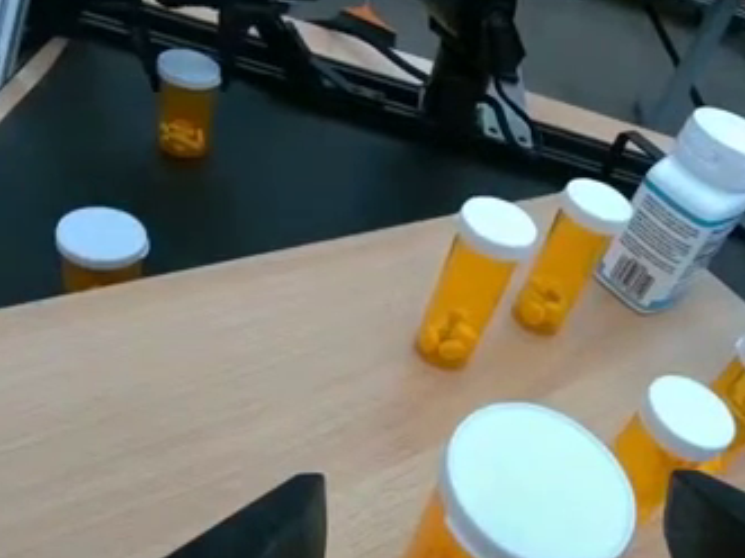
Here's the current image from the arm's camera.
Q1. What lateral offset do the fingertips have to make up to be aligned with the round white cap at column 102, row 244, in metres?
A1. 0.181 m to the left, roughly.

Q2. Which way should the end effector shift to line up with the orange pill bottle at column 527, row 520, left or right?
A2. The orange pill bottle at column 527, row 520? right.

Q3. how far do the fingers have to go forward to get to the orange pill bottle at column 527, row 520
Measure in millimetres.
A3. That'd be 36 mm.

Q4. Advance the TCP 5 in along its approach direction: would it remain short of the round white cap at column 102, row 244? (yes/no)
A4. Yes.

